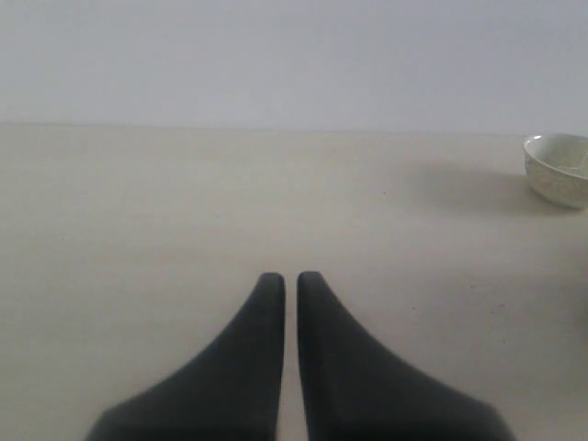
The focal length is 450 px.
At what distance from the camera does pixel (199, 228) appear in mm?
Answer:
470 mm.
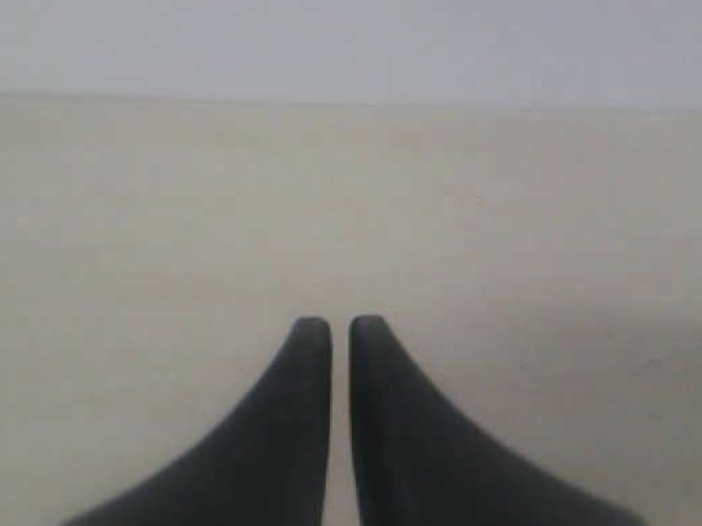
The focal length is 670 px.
At what distance from the camera does pixel (620, 359) appear in mm?
Answer:
400 mm.
